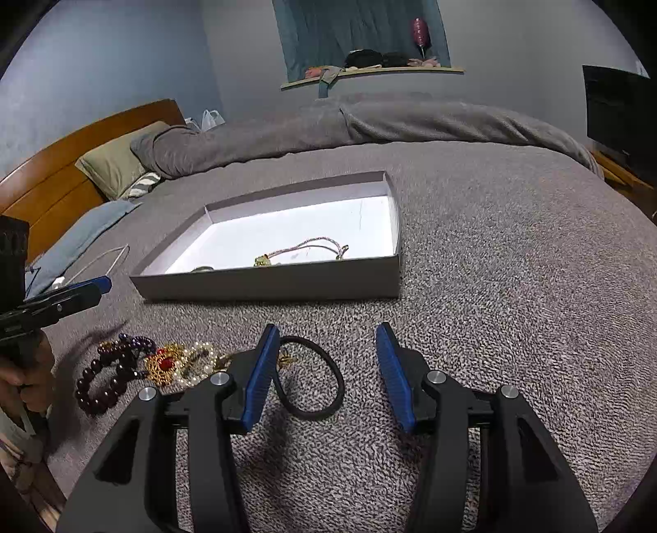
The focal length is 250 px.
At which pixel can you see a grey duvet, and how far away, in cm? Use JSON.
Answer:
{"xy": [370, 123], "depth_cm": 62.0}

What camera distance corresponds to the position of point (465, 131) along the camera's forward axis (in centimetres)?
53.0

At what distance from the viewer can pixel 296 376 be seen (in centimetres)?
14.2

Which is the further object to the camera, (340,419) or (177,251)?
(177,251)

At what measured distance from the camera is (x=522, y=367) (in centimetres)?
10.4

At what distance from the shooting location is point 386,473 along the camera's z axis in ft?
0.287

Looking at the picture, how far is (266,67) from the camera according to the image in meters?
1.761

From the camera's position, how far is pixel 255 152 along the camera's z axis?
0.773 meters

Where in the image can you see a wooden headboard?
(62, 164)

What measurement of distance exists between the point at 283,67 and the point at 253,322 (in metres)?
2.466

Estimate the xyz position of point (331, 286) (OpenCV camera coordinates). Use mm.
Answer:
(4, 13, 182)

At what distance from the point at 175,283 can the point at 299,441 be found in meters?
0.185

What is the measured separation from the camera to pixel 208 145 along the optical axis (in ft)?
2.909

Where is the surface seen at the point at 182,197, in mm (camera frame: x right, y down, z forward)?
(-429, -213, 648)

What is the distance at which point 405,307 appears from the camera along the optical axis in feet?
0.561

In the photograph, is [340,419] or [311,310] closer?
[340,419]

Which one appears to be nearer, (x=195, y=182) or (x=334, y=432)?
(x=334, y=432)

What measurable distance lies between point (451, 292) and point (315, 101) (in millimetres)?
1301

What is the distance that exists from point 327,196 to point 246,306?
19.9cm
